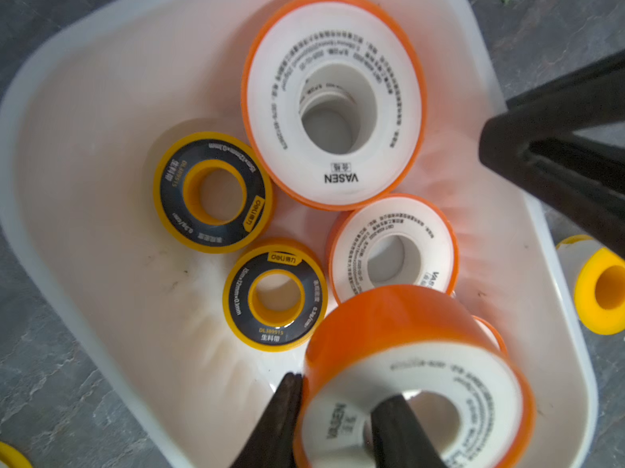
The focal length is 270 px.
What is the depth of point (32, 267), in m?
0.08
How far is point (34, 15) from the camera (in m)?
0.12
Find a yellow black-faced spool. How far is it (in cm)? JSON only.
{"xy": [204, 153], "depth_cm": 12.2}
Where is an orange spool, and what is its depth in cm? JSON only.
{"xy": [400, 341], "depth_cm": 7.0}
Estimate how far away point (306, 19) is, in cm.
9.3
